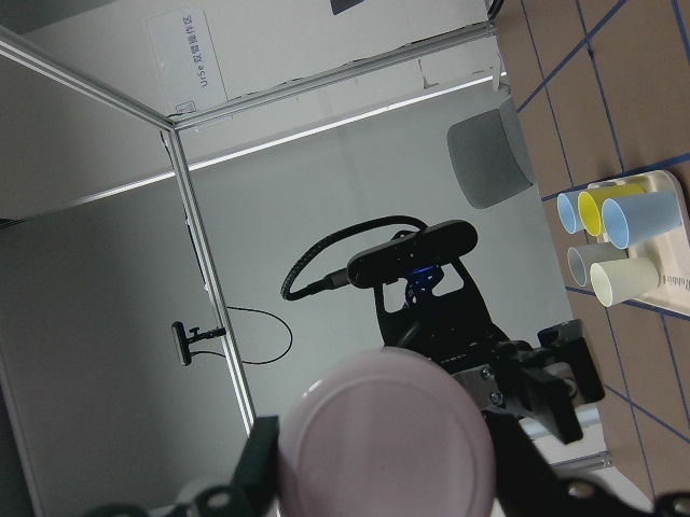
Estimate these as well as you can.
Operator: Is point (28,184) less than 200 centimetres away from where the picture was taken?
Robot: no
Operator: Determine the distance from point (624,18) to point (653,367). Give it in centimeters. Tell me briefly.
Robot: Close to 63 centimetres.
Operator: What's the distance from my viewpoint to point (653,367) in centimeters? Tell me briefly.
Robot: Estimated at 94 centimetres.
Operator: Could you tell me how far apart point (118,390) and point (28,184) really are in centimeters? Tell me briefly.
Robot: Approximately 112 centimetres.
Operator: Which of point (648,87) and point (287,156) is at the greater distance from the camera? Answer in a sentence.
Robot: That's point (287,156).
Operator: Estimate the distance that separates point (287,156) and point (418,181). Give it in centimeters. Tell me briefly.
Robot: Estimated: 62 centimetres.
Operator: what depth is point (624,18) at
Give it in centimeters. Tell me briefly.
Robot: Roughly 72 centimetres from the viewpoint.
